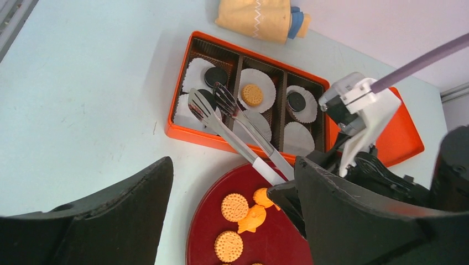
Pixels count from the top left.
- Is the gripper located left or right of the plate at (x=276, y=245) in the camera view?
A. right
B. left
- B
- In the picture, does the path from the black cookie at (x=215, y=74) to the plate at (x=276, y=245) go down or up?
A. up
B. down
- B
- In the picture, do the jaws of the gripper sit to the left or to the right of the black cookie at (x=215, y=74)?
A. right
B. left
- A
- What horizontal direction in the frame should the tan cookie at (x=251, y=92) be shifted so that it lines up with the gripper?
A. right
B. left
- B
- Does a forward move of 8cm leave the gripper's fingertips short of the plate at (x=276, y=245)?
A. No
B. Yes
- A
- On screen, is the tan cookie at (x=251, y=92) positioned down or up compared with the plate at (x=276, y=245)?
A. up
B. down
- A
